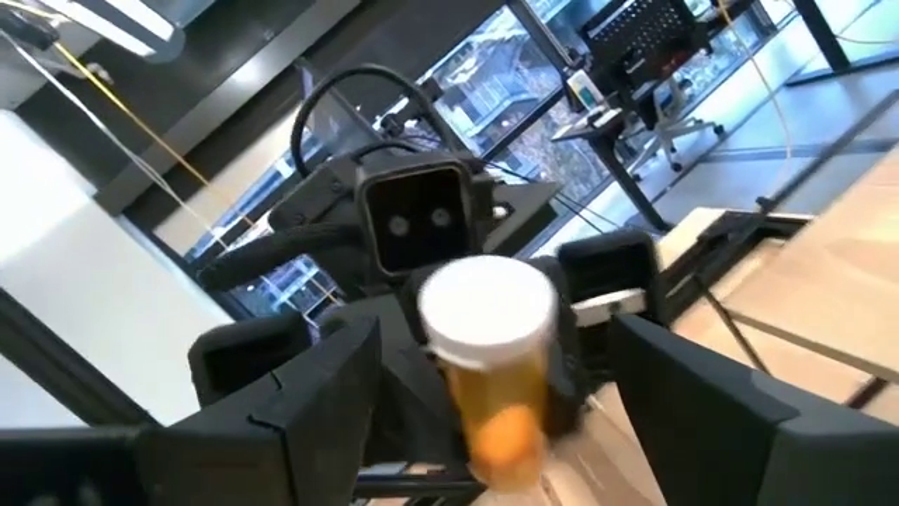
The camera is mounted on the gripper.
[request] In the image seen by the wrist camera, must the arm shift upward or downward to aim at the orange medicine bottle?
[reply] up
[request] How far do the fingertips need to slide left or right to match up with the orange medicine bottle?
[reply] 0.004 metres to the left
